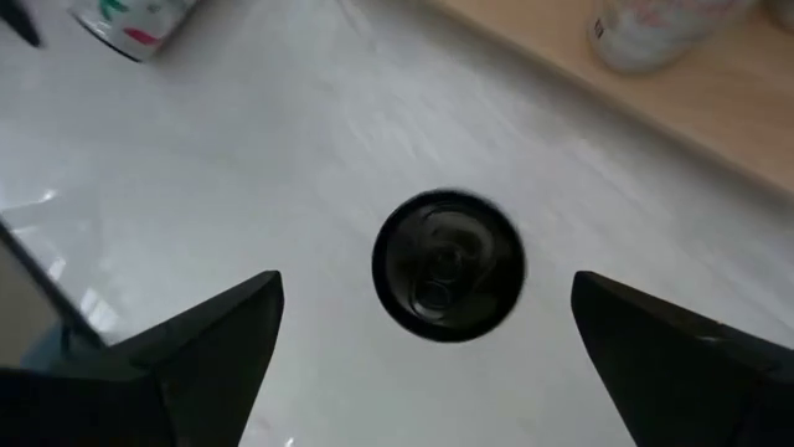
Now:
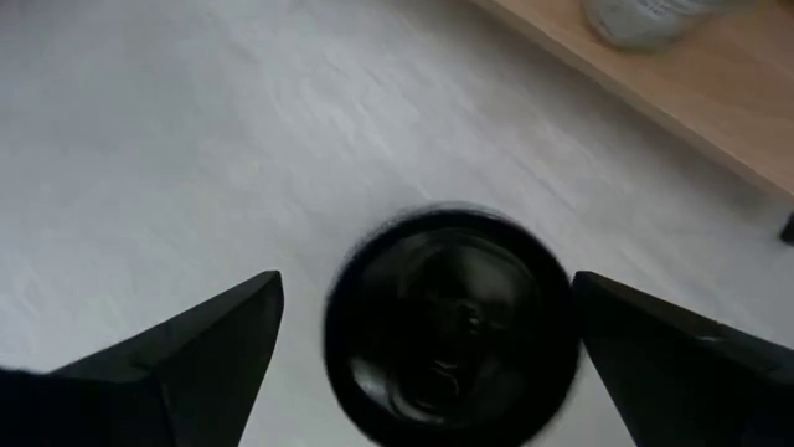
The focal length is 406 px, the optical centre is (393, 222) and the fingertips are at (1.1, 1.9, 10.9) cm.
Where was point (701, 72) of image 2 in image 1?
[694, 91]
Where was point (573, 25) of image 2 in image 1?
[581, 58]
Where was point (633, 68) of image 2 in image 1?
[635, 90]
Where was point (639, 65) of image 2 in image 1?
[642, 88]
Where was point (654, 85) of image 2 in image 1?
[652, 102]
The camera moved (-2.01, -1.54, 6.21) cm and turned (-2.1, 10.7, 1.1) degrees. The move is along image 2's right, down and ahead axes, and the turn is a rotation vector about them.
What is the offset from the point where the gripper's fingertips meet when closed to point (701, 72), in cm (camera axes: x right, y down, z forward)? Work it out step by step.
Match in image 1: (694, 91)
Lens distortion: small
Without the rotation = (694, 91) rotated by (2.1, -10.7, -1.1) degrees = (590, 85)
Disparity in x = 590 - 701 = -111 px
Pixels from centre = 590 - 393 = 197 px
Depth = (focal length · move right - pixels from centre · move ahead) / disparity = (406 · (-2.01) - 197 · 6.21) / (-111) = (-816.06 - 1223.37) / (-111) = -2039.43 / (-111) = 18.4 cm
Right of the camera ≈ 14.2 cm
Down from the camera ≈ -6.9 cm
Offset = (right, down, depth) - fingertips = (14.2, -6.9, 18.4) - (1.1, 1.9, 10.9) = (13.1, -8.8, 7.5) cm
Would the fingertips close on that exact spot? no
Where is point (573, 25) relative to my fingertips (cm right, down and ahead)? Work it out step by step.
Match in image 1: (581, 58)
Lens distortion: small
Without the rotation = (581, 58) rotated by (2.1, -10.7, -1.1) degrees = (494, 49)
Disparity in x = 494 - 573 = -79 px
Pixels from centre = 494 - 393 = 101 px
Depth = (focal length · move right - pixels from centre · move ahead) / disparity = (406 · (-2.01) - 101 · 6.21) / (-79) = (-816.06 - 627.21) / (-79) = -1443.27 / (-79) = 18.3 cm
Right of the camera = (x - centre x) · depth / focal length = (573 - 393) · 18.3 / 406 = 8.1 cm
Down from the camera = (y - centre y) · depth / focal length = (25 - 222) · 18.3 / 406 = -8.9 cm
Offset = (right, down, depth) - fingertips = (8.1, -8.9, 18.3) - (1.1, 1.9, 10.9) = (7.0, -10.8, 7.4) cm
Would the fingertips close on that exact spot? no
